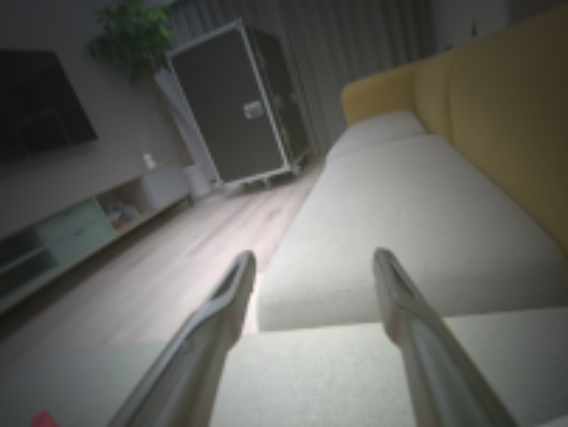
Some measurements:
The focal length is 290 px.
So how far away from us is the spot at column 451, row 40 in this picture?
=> 2.25 metres
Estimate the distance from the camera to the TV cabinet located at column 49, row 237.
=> 1.89 metres
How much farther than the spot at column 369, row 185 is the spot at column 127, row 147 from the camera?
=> 2.13 metres
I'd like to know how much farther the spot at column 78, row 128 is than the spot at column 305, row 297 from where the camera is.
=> 1.96 metres
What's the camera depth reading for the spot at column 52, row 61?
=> 2.38 metres
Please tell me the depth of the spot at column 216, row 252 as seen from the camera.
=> 1.76 metres
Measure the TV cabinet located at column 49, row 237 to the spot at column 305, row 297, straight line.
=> 2.02 metres
